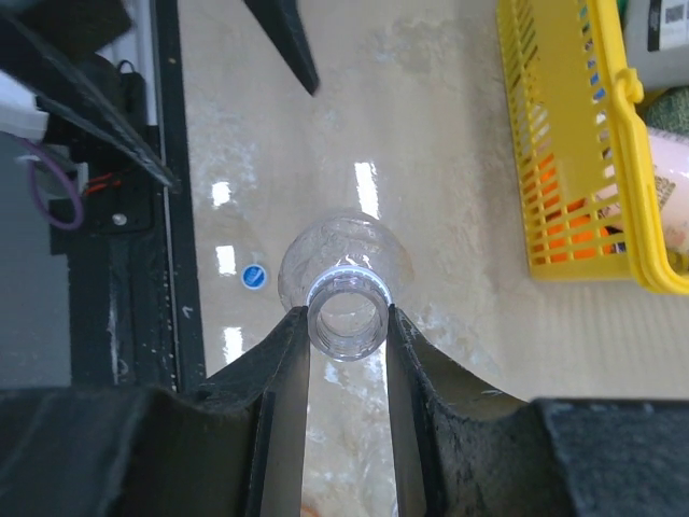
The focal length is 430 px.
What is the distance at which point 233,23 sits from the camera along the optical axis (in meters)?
0.546

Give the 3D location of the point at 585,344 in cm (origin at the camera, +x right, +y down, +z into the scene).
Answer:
(28.2, 9.6, 51.1)

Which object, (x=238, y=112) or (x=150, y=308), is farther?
(x=238, y=112)

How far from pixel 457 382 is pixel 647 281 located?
275 millimetres

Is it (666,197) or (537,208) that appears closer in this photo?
(666,197)

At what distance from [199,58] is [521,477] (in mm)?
611

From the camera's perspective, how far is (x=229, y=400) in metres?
0.070

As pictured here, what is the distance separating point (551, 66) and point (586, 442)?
0.473 m

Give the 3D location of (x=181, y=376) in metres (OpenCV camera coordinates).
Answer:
(-0.194, 0.126, 0.477)

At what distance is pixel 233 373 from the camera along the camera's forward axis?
0.289 ft

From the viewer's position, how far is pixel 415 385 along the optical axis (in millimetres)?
84

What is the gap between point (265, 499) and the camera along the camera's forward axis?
70 mm

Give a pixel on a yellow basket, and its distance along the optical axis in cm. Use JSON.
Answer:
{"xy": [560, 161], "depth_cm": 41.3}

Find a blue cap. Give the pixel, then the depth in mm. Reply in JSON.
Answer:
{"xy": [253, 278], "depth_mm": 487}

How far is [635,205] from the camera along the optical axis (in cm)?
28.7

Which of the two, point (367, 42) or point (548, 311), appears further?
point (367, 42)

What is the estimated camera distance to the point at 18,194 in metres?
0.491

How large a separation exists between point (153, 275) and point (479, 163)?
420mm

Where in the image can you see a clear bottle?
[345,259]

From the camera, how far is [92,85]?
17.9 cm
